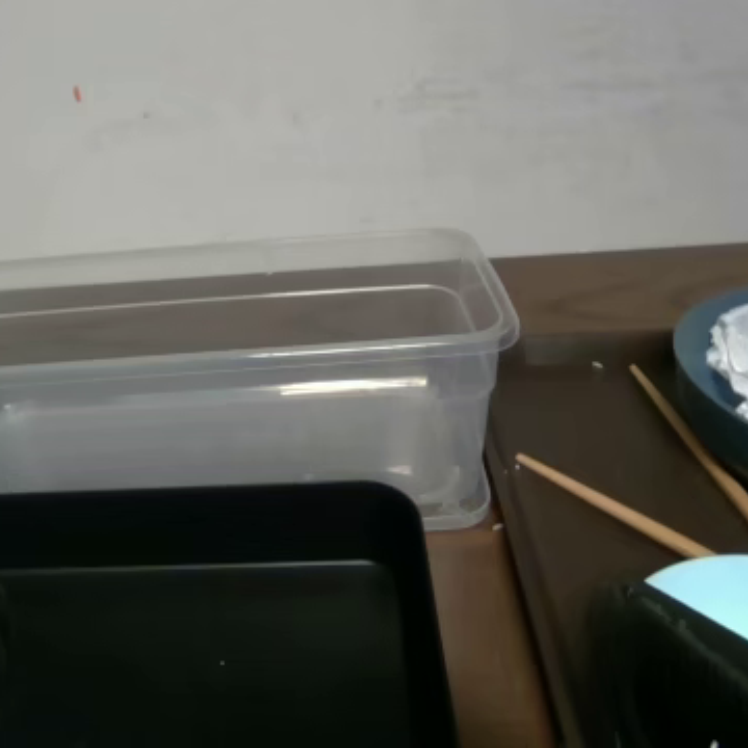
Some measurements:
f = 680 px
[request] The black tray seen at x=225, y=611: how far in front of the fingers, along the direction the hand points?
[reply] 14.8 cm along the approach axis.
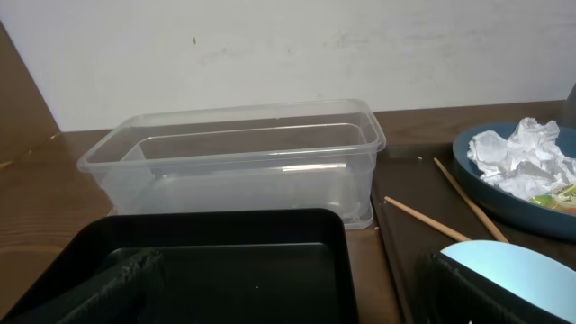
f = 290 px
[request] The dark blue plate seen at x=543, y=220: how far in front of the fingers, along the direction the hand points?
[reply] 15.5 cm along the approach axis.
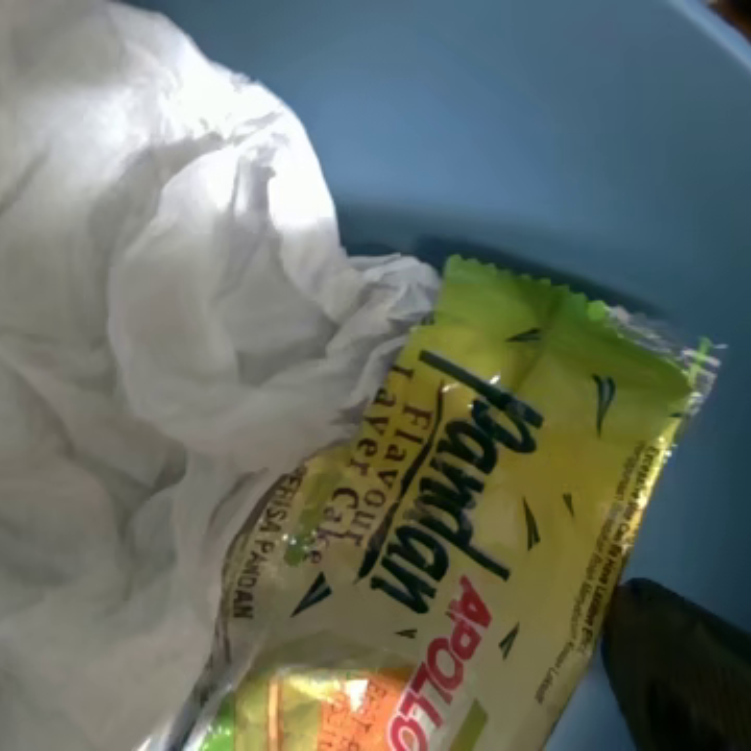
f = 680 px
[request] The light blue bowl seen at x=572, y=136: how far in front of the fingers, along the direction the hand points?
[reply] 2.6 cm along the approach axis.
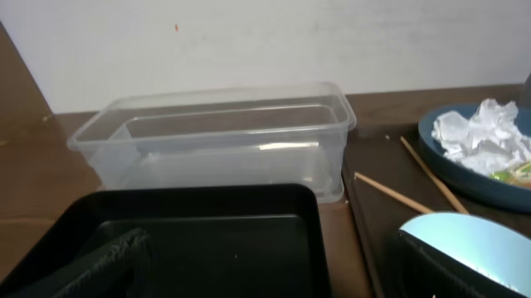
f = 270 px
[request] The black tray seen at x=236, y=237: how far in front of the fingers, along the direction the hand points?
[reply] 14.8 cm along the approach axis.
